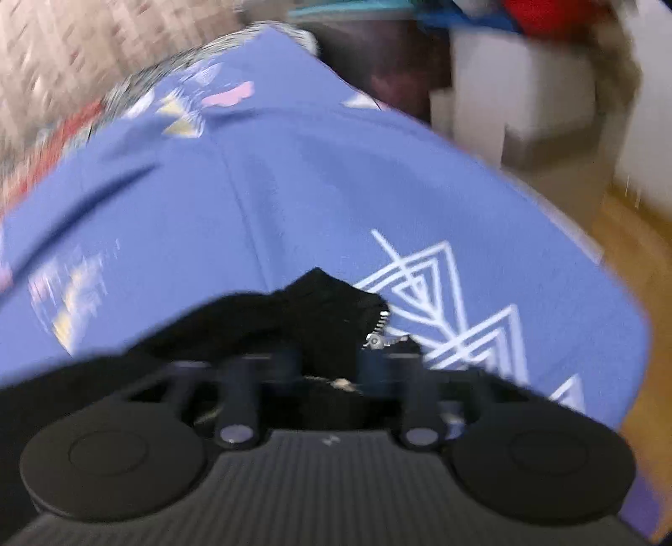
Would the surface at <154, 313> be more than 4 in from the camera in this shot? Yes
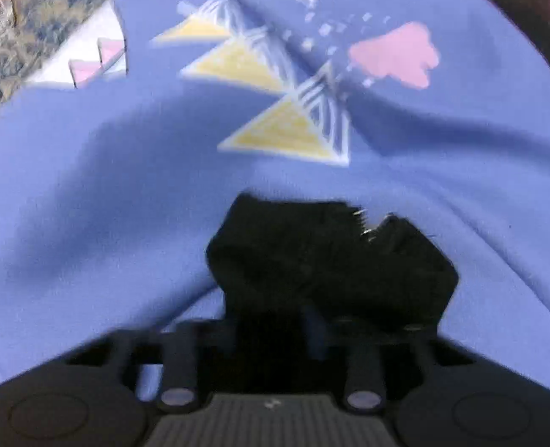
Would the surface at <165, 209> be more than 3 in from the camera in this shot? Yes
